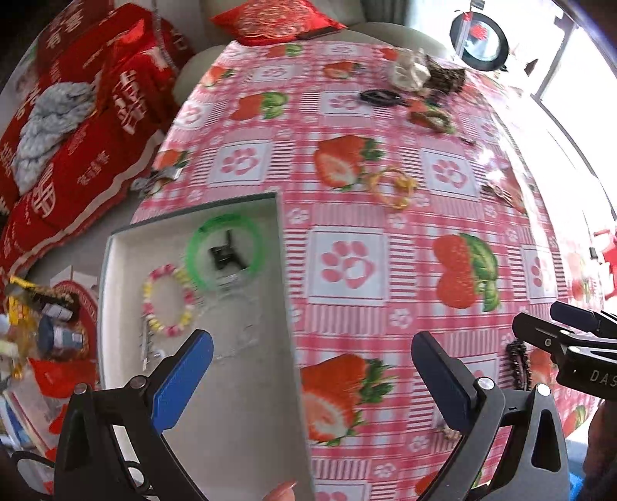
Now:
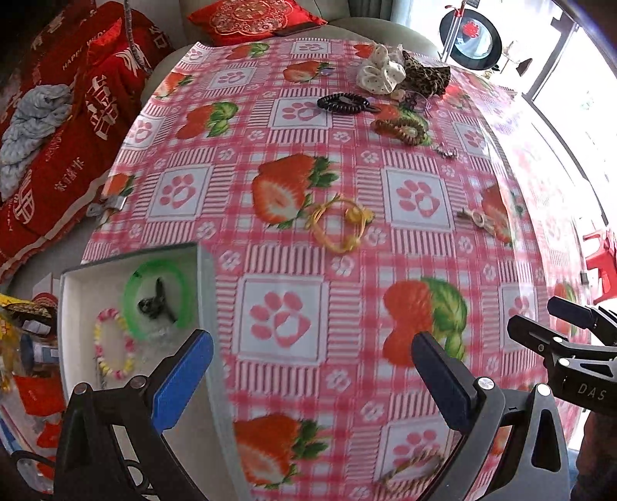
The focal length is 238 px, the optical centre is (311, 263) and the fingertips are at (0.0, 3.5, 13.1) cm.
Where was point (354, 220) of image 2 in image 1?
[403, 186]
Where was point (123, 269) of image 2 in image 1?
[185, 226]
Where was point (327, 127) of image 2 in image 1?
[369, 115]
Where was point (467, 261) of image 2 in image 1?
[493, 224]
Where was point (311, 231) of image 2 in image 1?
[369, 193]
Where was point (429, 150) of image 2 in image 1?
[454, 137]
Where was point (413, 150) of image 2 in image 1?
[441, 136]
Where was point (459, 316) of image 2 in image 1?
[492, 267]
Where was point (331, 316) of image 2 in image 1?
[392, 261]
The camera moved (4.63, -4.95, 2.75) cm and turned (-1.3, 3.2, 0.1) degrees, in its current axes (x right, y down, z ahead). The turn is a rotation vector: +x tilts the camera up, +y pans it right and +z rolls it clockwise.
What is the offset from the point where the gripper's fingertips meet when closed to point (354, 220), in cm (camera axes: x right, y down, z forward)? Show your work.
Match in image 1: (403, 186)
Lens distortion: too large to triangulate
Depth: about 20.5 cm
Right of the camera = (x - centre x) * depth / focal length = (354 - 311) * 20.5 / 238 = 3.7 cm
Down from the camera = (y - centre y) * depth / focal length = (220 - 263) * 20.5 / 238 = -3.7 cm
Offset = (right, down, depth) - fingertips = (3.7, -3.7, 20.5) - (0.0, 3.5, 13.1) = (3.7, -7.2, 7.4) cm
Would closing now pinch that exact spot? no
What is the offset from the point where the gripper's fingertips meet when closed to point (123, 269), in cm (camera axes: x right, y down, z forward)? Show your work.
Match in image 1: (185, 226)
Lens distortion: too large to triangulate
Depth: about 18.1 cm
Right of the camera: about -18.5 cm
Down from the camera: about 0.6 cm
Offset = (right, down, depth) - fingertips = (-18.5, 0.6, 18.1) - (0.0, 3.5, 13.1) = (-18.5, -2.9, 5.0) cm
Would closing now pinch that exact spot? no
